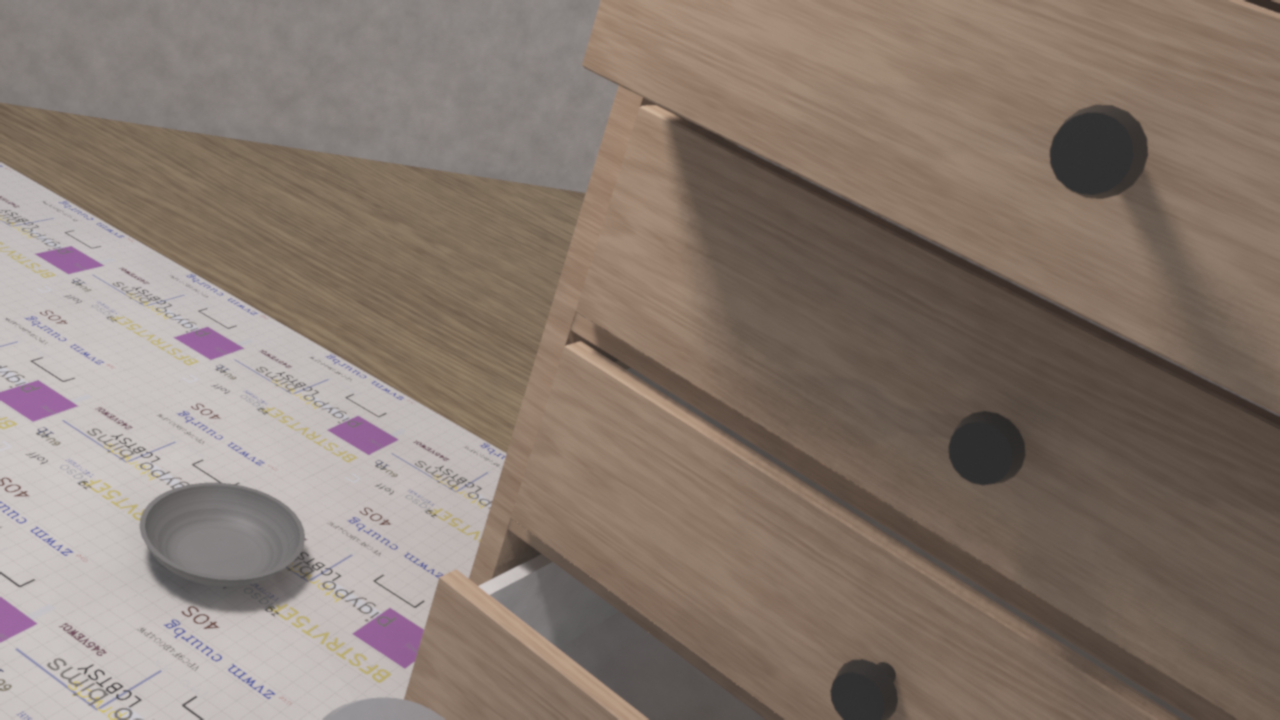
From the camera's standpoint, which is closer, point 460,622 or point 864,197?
point 864,197

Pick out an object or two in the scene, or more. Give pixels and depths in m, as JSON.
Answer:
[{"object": "bowl", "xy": [221, 533], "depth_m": 0.761}]

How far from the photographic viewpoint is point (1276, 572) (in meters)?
0.426

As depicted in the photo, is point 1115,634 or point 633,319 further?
point 633,319

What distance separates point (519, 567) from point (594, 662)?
11.2 centimetres

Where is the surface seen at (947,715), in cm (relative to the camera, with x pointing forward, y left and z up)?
(51.0, -12.7, -14.7)

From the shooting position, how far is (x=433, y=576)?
79.3 centimetres

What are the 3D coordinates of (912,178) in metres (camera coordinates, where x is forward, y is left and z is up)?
(0.421, -0.093, 0.062)

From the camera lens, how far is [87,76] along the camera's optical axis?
116.81 inches

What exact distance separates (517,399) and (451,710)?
1807 millimetres

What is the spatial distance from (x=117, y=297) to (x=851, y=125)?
0.738m

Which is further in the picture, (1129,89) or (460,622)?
(460,622)

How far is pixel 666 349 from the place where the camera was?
1.823 ft

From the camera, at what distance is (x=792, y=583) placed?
54.1cm

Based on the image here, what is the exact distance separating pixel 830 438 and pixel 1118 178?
19.1 centimetres

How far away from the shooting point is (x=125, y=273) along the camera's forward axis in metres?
1.019

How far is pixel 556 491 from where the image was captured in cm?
61.0

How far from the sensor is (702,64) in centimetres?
45.9
